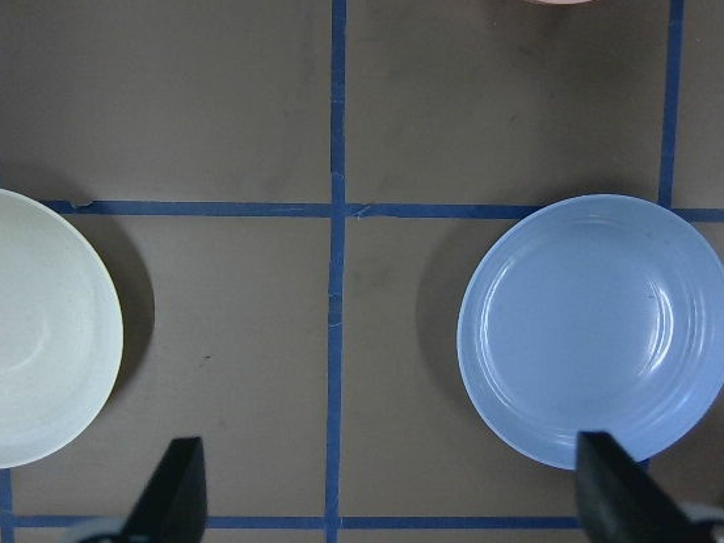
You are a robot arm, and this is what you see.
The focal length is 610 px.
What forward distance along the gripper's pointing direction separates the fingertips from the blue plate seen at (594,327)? Looks like 11.4 in.
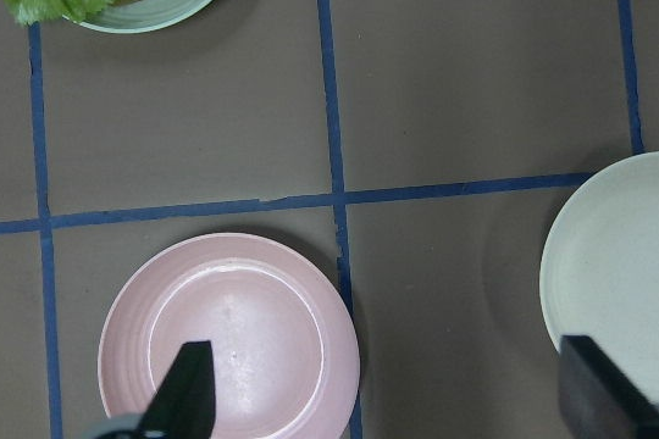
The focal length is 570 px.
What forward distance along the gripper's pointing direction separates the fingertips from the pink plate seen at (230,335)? Looks like 11.3 in.
